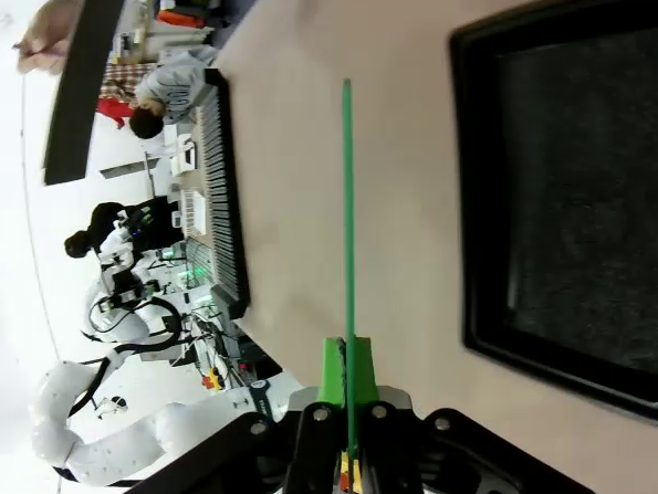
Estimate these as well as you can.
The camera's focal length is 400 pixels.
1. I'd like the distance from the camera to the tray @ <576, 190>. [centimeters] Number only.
17
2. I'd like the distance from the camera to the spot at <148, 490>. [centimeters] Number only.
8
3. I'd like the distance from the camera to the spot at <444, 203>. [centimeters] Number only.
27
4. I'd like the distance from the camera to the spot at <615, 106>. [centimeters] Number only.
14
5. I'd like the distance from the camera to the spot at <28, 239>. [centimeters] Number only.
399
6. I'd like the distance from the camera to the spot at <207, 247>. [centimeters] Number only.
202
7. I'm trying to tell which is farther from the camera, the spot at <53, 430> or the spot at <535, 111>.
spot at <53, 430>
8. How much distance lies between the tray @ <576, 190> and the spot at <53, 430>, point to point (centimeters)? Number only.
104
